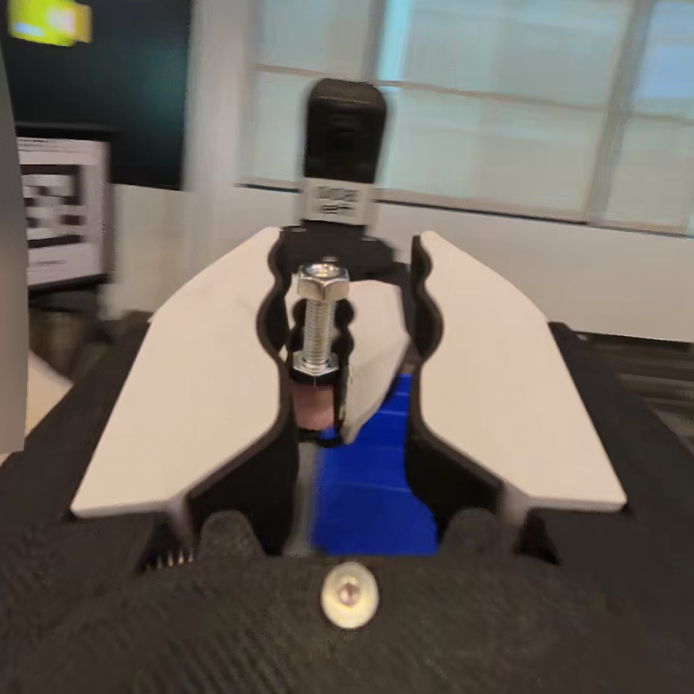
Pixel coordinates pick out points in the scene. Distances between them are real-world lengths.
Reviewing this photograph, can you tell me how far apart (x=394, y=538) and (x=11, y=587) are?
439mm

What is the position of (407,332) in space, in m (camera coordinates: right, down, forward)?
(0.024, -0.008, 0.200)

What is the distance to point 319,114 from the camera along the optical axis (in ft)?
0.727

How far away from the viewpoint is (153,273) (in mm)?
2783

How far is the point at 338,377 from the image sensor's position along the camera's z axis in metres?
0.175

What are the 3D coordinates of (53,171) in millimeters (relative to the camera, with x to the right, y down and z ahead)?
(-520, -314, 816)

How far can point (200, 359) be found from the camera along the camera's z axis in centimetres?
8.7

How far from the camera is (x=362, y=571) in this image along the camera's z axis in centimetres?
5.8

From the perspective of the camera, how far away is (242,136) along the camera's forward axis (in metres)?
2.742

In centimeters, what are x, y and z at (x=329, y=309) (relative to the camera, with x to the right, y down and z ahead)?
(-0.6, -1.4, 16.3)

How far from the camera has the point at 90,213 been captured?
89.8 cm

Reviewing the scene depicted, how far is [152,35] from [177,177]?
15.53 inches

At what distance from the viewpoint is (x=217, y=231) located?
9.547 feet

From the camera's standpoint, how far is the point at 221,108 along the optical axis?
2.606 metres
